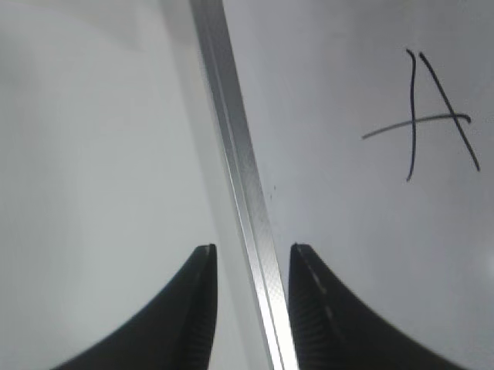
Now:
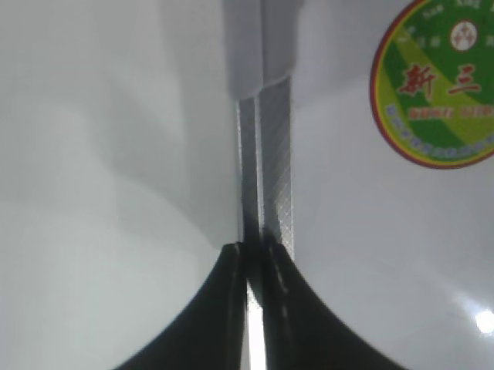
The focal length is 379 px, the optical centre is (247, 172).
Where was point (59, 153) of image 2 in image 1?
out of view
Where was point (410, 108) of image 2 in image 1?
out of view
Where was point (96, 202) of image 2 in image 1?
out of view
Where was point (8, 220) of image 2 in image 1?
out of view
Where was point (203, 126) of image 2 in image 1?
out of view
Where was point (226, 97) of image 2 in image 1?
out of view
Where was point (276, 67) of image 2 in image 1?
out of view
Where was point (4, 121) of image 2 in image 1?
out of view
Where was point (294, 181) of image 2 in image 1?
out of view
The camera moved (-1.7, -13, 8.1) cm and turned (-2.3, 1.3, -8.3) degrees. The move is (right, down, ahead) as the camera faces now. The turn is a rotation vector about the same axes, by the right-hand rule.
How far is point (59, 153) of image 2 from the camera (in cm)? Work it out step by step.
In image 1: out of view, so can't triangulate
Depth by eye ≈ 11.2 cm
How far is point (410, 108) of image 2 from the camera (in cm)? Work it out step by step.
In image 1: out of view, so can't triangulate
Depth by eye ≈ 11.0 cm
